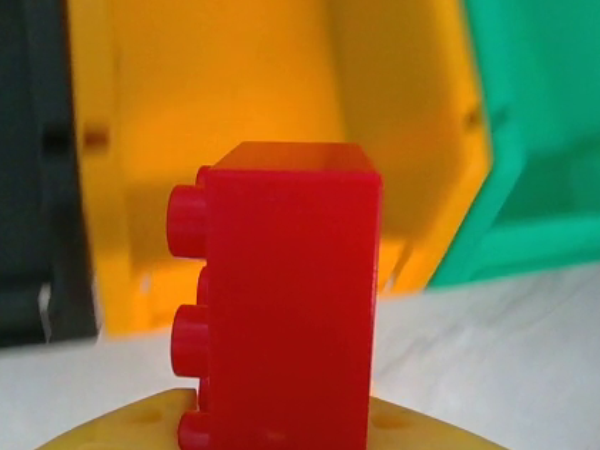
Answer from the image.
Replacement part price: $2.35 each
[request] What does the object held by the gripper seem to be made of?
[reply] It seems to be made of hard, shiny plastic.
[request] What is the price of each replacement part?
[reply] Each replacement part costs $2.35.
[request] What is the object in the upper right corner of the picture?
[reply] It is a green bin.
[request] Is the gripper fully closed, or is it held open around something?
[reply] Held partly open around an object
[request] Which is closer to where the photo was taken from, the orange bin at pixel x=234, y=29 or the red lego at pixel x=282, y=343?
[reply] The red lego is closer.
